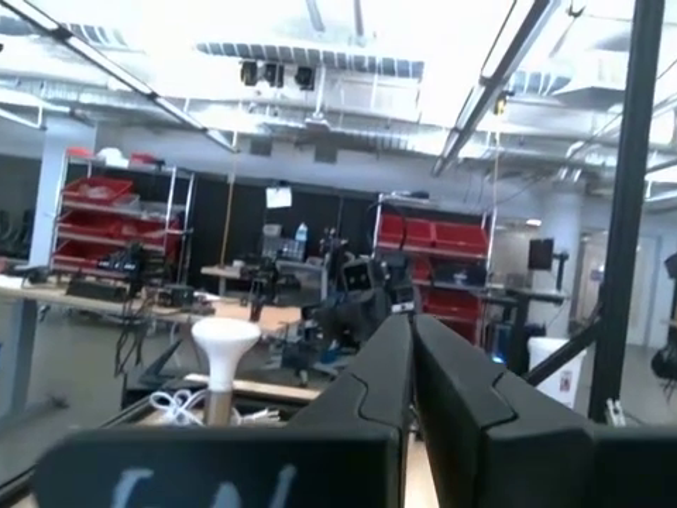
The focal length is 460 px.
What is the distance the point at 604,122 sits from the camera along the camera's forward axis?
4.299 metres

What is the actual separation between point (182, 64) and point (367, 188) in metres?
2.152

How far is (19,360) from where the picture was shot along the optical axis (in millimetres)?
2607

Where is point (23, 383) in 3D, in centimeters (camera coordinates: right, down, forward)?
(-175.0, 72.0, 265.0)

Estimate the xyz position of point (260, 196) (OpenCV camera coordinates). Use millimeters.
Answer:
(-822, -606, 4944)

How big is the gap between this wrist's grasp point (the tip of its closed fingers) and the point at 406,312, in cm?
50.2

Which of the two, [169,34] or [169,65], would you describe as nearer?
[169,34]

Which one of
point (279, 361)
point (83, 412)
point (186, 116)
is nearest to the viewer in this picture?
point (279, 361)

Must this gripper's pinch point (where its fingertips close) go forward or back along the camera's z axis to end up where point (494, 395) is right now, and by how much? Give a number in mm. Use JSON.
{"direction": "back", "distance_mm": 44}

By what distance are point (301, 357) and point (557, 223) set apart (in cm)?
376.5

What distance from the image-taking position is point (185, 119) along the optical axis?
4.814m

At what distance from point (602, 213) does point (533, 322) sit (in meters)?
1.760

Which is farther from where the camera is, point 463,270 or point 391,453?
point 463,270

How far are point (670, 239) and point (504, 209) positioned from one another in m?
1.789

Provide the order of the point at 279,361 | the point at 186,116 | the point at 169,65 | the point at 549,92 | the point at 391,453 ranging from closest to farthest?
the point at 391,453 → the point at 279,361 → the point at 549,92 → the point at 169,65 → the point at 186,116

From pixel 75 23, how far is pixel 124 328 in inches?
116.80

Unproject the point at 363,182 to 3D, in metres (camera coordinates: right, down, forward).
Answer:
(0.277, -0.773, 4.977)

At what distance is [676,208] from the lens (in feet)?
15.199

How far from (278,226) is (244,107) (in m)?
1.297

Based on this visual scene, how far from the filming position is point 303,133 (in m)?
5.028

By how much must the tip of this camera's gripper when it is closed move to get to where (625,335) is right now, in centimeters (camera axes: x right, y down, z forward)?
(44.9, 11.2, 59.8)

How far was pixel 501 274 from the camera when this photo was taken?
4.383m

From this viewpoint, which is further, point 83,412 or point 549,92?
point 549,92

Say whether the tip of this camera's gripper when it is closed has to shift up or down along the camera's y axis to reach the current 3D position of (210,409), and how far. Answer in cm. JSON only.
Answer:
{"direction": "down", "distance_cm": 19.8}

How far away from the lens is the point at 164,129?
5.121m

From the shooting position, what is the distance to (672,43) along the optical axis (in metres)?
3.209

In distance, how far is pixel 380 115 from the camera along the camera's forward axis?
444.7cm
